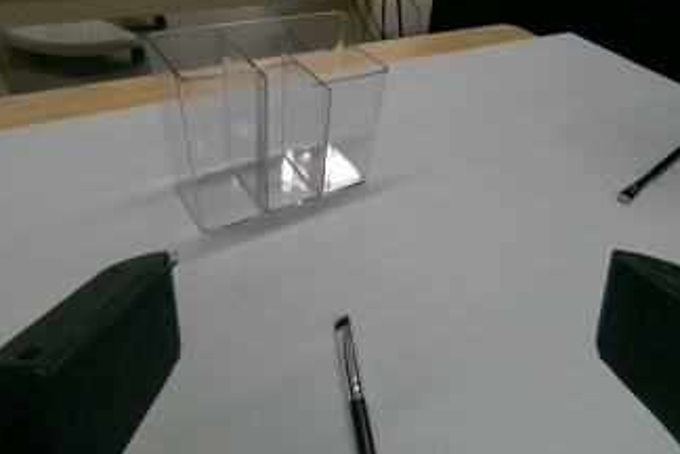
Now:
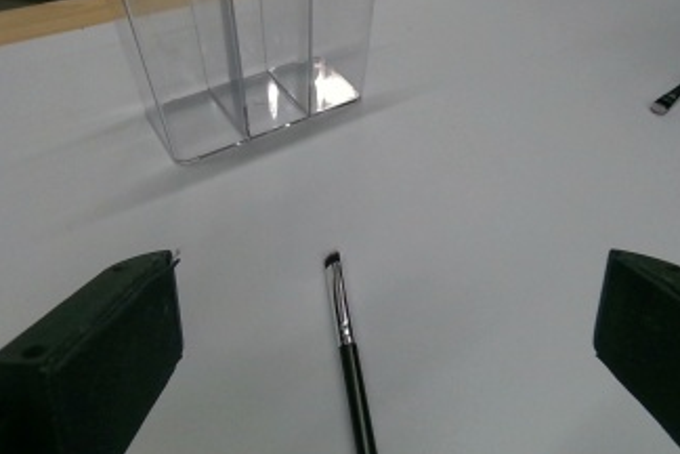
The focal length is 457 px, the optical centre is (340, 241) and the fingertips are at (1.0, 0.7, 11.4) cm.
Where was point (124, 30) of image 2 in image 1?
[170, 110]
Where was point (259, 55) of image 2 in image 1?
[277, 139]
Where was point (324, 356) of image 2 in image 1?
[334, 410]
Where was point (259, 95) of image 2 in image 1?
[275, 174]
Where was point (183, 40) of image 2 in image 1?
[215, 123]
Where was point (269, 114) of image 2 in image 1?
[283, 192]
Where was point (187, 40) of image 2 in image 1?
[218, 123]
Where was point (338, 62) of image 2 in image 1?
[346, 148]
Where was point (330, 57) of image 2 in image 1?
[338, 144]
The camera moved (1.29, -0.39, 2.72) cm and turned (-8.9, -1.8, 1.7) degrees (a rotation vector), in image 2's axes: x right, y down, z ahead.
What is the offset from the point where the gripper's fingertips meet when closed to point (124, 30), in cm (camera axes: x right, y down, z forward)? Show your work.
Match in image 1: (170, 110)
Lens distortion: small
Without the rotation = (170, 110) rotated by (8.9, 1.8, -1.7) degrees = (172, 36)
Shift in x = 172 − 124 = 48 px
Pixels from centre = 172 − 340 = -168 px
Depth = (focal length × move right − pixels from centre × move ahead) ÷ shift = (457 × 1.29 − (-168) × 2.72) ÷ 48 = (589.53 − (-456.96)) ÷ 48 = 1046.49 ÷ 48 = 21.8 cm
Right of the camera ≈ -10.5 cm
Down from the camera ≈ -10.2 cm
From the fingertips = (right, down, depth) − fingertips = (-10.5, -10.2, 21.8) − (1.0, 0.7, 11.4) = (-11.5, -10.9, 10.4) cm
Would closing now pinch that exact spot? no
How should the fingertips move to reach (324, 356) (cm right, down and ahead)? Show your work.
Match in image 1: (334, 410)
Lens distortion: small
Without the rotation = (334, 410) rotated by (8.9, 1.8, -1.7) degrees = (352, 333)
Shift in x = 352 − 324 = 28 px
Pixels from centre = 352 − 340 = 12 px
Depth = (focal length × move right − pixels from centre × move ahead) ÷ shift = (457 × 1.29 − 12 × 2.72) ÷ 28 = (589.53 − 32.64) ÷ 28 = 556.89 ÷ 28 = 19.9 cm
Right of the camera = (x − centre x) × depth ÷ focal length = (324 − 340) × 19.9 ÷ 457 = -0.7 cm
Down from the camera = (y − centre y) × depth ÷ focal length = (356 − 241) × 19.9 ÷ 457 = 5.0 cm
From the fingertips = (right, down, depth) − fingertips = (-0.7, 5.0, 19.9) − (1.0, 0.7, 11.4) = (-1.7, 4.3, 8.5) cm
Would closing now pinch that exact spot? no
